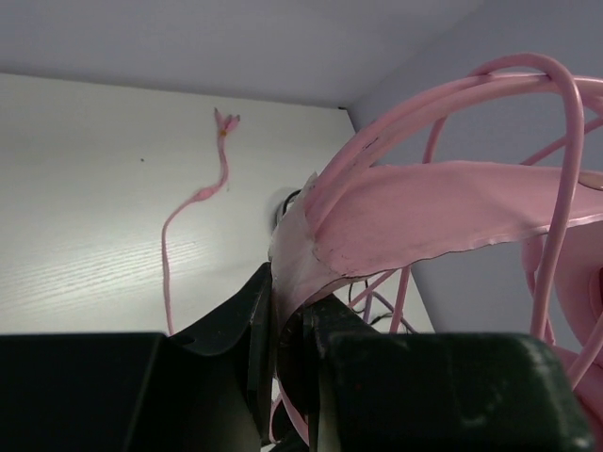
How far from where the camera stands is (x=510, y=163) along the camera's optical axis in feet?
2.477

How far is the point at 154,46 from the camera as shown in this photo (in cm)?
53.8

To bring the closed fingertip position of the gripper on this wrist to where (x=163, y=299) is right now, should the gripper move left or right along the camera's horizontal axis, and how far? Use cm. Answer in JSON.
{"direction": "left", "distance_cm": 19.1}

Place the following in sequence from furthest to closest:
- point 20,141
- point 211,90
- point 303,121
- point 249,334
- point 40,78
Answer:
point 303,121, point 211,90, point 40,78, point 20,141, point 249,334

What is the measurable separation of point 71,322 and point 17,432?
1.596 feet

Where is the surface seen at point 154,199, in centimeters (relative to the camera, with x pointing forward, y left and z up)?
(55.3, 22.4, 4.8)

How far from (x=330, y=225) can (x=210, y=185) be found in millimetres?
547

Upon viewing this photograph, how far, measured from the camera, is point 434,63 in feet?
2.699

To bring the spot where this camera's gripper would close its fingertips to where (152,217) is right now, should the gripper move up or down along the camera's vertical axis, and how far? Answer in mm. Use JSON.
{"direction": "up", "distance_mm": 36}

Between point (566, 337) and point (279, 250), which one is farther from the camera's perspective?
point (566, 337)

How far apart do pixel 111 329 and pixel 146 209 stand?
0.571ft

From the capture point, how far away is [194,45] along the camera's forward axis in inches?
22.37

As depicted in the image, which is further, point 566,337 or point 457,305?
point 457,305

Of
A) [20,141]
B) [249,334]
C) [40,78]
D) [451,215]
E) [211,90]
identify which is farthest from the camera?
[211,90]

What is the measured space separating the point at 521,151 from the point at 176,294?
2.309ft

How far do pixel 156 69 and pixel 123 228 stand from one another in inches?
10.51

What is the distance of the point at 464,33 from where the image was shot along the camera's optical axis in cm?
76.9

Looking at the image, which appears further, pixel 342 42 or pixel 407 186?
pixel 342 42

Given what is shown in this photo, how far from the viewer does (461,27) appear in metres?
0.773

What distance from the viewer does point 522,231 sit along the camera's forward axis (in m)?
0.102

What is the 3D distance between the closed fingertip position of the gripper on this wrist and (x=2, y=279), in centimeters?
41.8

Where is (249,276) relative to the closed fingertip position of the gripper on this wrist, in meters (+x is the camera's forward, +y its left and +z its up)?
(0.466, 0.086, -0.059)

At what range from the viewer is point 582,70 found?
648mm

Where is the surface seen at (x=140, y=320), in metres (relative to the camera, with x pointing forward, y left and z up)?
(0.485, 0.216, -0.118)

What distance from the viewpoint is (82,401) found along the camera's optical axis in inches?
1.19

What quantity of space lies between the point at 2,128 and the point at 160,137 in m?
0.202

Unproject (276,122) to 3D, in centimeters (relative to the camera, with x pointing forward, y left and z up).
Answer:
(78.6, 5.9, 23.2)
